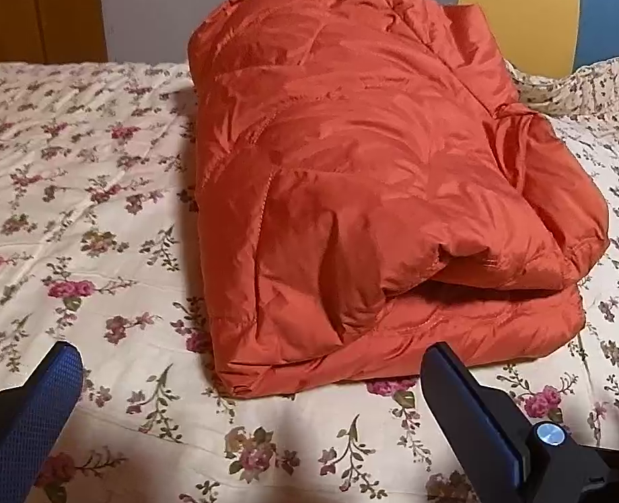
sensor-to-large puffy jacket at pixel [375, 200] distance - 176 millimeters
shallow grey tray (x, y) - not visible
